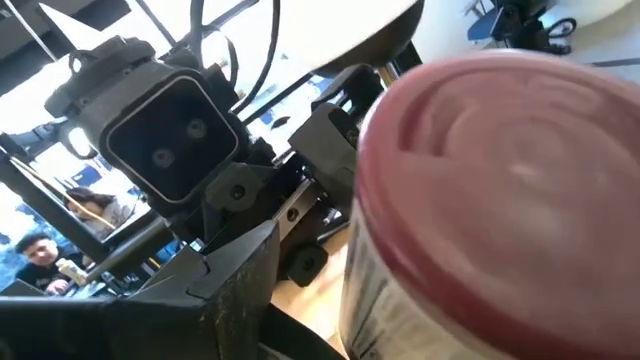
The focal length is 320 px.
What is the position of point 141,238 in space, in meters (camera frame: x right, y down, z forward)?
(-0.484, 0.147, 0.858)

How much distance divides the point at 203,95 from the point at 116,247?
93.8 centimetres

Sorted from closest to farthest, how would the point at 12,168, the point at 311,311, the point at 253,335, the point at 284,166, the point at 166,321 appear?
the point at 166,321, the point at 253,335, the point at 284,166, the point at 311,311, the point at 12,168

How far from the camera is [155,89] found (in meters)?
0.130

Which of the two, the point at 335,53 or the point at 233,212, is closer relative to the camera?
the point at 233,212

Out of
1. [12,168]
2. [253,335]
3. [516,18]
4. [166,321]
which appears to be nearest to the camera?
[166,321]

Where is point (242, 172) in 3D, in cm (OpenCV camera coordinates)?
(-3.5, -0.5, 14.3)

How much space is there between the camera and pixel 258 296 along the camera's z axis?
0.275 ft

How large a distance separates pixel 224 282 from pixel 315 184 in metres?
0.086

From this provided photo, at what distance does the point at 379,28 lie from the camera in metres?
0.354

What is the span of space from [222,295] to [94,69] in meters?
0.163

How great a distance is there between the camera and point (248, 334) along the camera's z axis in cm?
7.8

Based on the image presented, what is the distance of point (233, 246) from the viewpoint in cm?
8.6

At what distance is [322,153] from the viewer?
130 millimetres

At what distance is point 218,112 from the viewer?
145 millimetres

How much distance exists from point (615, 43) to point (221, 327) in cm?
360.6

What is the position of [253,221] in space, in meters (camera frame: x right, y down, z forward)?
(-0.031, 0.017, 0.146)

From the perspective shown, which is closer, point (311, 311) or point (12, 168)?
point (311, 311)

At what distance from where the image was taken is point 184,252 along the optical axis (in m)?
0.112

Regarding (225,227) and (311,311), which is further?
(311,311)

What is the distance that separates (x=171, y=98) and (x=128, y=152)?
0.097 feet

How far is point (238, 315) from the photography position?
72 mm

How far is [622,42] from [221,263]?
3568mm
